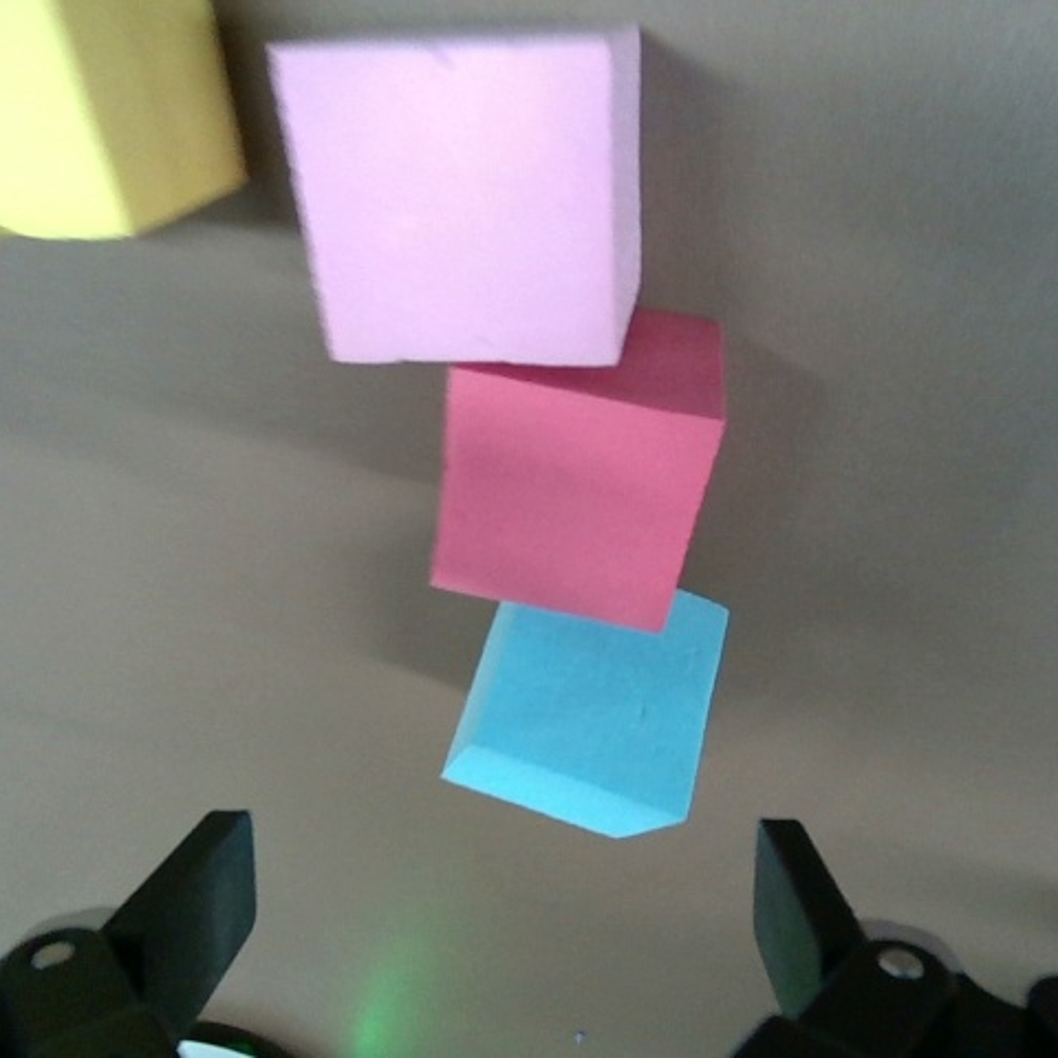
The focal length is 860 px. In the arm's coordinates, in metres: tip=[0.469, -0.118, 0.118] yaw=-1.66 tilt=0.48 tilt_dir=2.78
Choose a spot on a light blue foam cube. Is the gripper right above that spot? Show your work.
Light blue foam cube: pixel (589, 715)
Going straight down, the gripper lands at: (558, 624)
Error right in the image ≈ 0.009 m
Error up in the image ≈ -0.016 m
Image right, in the arm's axes = (cos(yaw), sin(yaw)) = (cos(-1.66), sin(-1.66)) = (-0.089, -0.996)
Image up, in the arm's axes = (-sin(yaw), cos(yaw)) = (0.996, -0.089)
Move = error right × image right + error up × image up = 0.009 × (-0.089, -0.996) + (-0.016) × (0.996, -0.089) = (-0.017, -0.008) m
Goal = tip + move = (0.469, -0.118) + (-0.017, -0.008) = (0.452, -0.126) m
Distance to move = √((-0.017)² + (-0.008)²) = 0.019 m
Lined up (within 0.02 m)? 0.019 < 0.02, so yes
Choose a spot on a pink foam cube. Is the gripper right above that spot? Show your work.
Pink foam cube: pixel (463, 199)
Going straight down, the gripper lands at: (558, 624)
Error right in the image ≈ -0.014 m
Error up in the image ≈ 0.110 m
Image right, in the arm's axes = (cos(yaw), sin(yaw)) = (cos(-1.66), sin(-1.66)) = (-0.089, -0.996)
Image up, in the arm's axes = (-sin(yaw), cos(yaw)) = (0.996, -0.089)
Move = error right × image right + error up × image up = -0.014 × (-0.089, -0.996) + 0.110 × (0.996, -0.089) = (0.111, 0.004) m
Goal = tip + move = (0.469, -0.118) + (0.111, 0.004) = (0.580, -0.114) m
Distance to move = √(0.111² + 0.004²) = 0.111 m
Lined up (within 0.02 m)? 0.111 ≥ 0.02, so no
